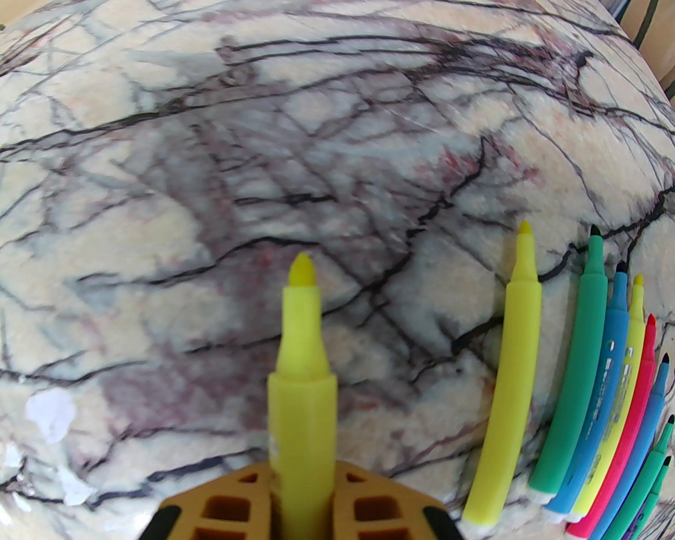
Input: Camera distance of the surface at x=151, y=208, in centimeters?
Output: 13.2 cm
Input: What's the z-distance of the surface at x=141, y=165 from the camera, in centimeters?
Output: 13.7 cm
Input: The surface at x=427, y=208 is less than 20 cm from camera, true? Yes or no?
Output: yes
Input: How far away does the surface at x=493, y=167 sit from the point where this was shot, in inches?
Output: 5.2 in
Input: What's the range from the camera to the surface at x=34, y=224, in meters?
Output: 0.134 m
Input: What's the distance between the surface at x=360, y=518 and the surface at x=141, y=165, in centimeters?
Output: 15.0 cm
